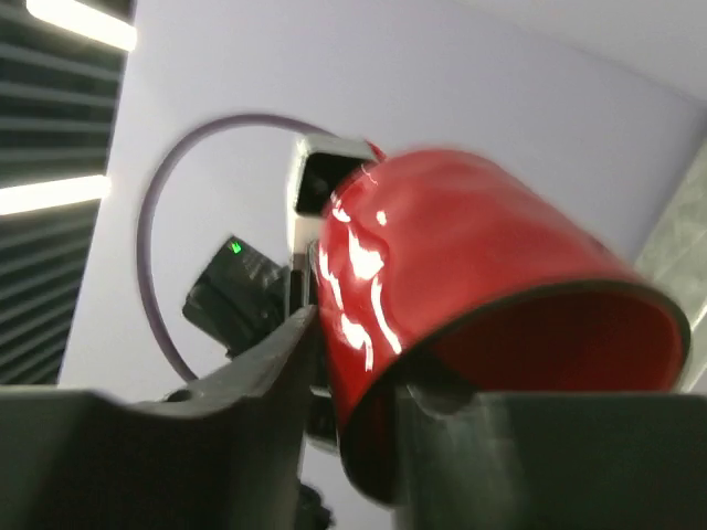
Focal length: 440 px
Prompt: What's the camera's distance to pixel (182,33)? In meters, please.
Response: 0.678m.

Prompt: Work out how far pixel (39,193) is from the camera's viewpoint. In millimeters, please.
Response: 2313mm.

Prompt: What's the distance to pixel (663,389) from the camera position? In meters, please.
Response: 0.111m.

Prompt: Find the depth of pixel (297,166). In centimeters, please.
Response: 23.3cm.

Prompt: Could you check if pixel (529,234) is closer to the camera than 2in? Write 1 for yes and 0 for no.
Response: 0

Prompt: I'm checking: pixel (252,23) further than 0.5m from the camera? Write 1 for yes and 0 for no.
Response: 1

